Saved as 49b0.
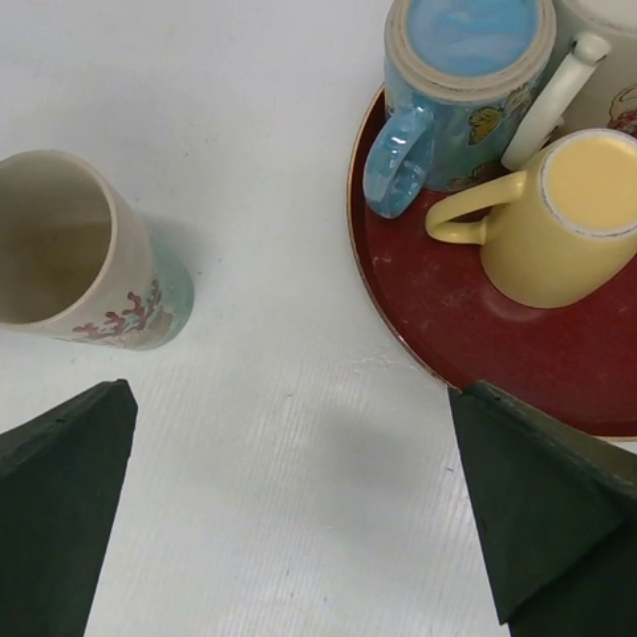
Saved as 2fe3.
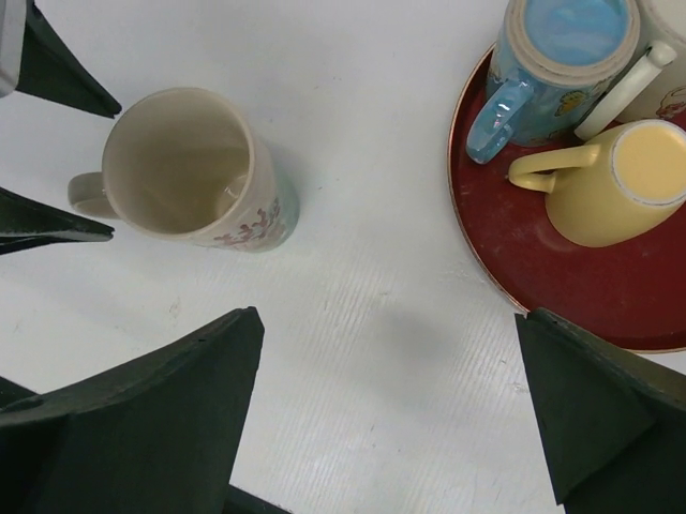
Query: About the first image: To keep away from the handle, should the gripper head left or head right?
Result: Left
